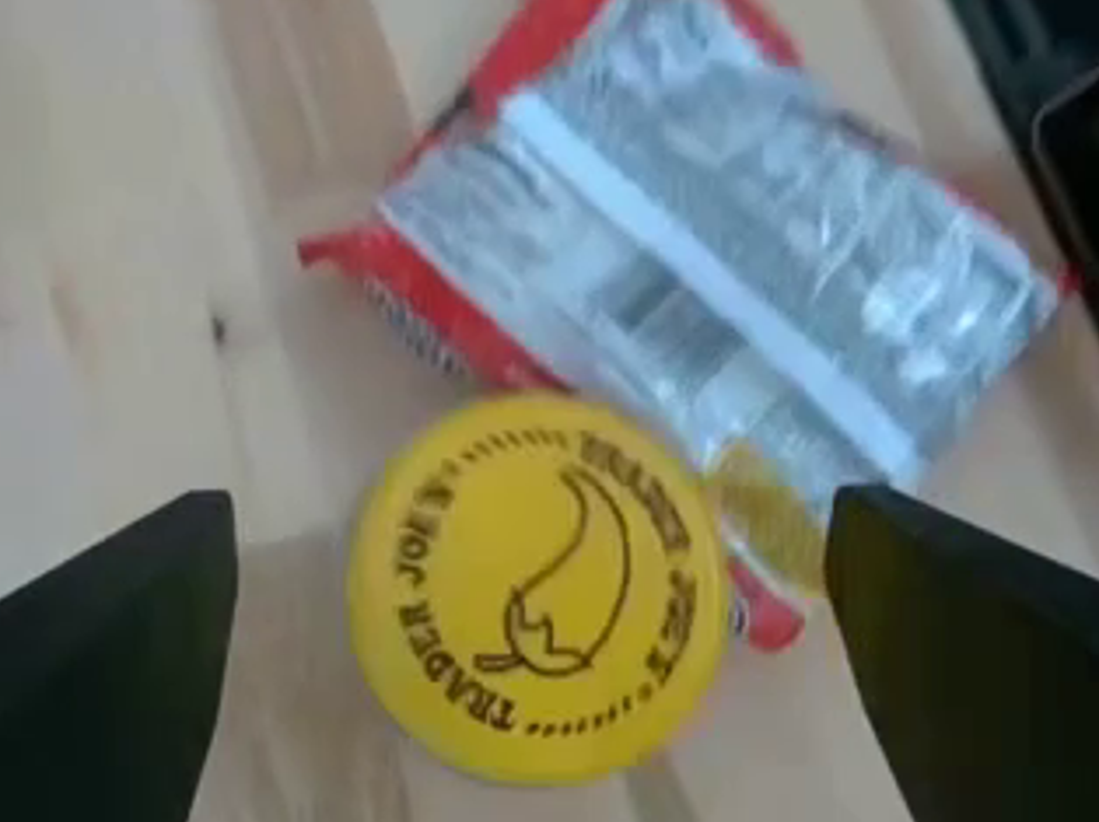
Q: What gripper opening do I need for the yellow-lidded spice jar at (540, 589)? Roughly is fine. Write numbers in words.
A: Five centimetres
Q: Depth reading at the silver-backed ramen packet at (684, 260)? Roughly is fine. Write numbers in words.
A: Twenty-three centimetres
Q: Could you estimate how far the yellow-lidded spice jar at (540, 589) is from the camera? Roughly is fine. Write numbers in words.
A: Fourteen centimetres
